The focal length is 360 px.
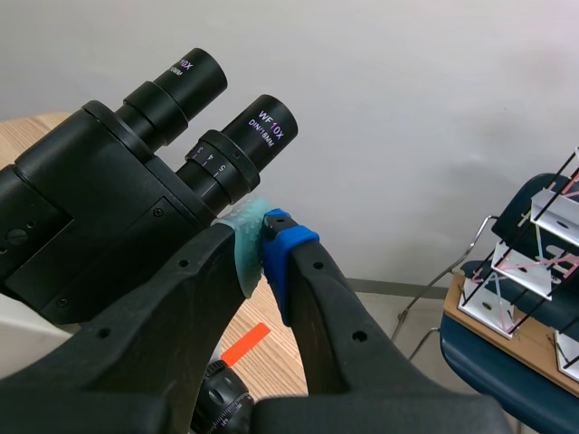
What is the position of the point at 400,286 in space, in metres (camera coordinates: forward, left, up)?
(1.560, -0.463, -0.314)

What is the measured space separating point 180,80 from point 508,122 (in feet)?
3.77

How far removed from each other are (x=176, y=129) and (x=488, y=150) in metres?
1.17

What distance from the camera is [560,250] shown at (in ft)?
3.18

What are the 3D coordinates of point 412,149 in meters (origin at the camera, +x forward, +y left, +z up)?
(1.116, -0.369, 0.207)

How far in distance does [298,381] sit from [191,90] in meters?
0.39

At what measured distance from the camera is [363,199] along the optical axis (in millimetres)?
1250

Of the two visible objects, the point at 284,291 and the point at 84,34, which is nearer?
the point at 284,291

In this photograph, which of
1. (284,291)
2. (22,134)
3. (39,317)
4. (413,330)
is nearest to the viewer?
(284,291)

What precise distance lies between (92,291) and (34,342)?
0.077ft

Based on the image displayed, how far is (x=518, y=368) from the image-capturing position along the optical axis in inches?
36.14

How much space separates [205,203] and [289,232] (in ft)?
0.20

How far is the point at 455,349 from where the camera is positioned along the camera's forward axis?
3.013 ft

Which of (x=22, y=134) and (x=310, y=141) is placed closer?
(x=22, y=134)

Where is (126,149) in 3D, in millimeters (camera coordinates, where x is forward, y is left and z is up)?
(134, 64, 25)

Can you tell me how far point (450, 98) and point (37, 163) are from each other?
42.51 inches

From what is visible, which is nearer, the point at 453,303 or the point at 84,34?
the point at 84,34

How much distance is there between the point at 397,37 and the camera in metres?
0.90

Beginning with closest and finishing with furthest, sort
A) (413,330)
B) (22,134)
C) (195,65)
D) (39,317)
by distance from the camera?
1. (39,317)
2. (195,65)
3. (22,134)
4. (413,330)

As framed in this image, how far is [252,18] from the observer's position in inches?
34.31

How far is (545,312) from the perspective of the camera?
3.460 ft

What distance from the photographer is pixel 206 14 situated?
0.86m

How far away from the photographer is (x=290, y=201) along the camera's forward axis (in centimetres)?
125.5
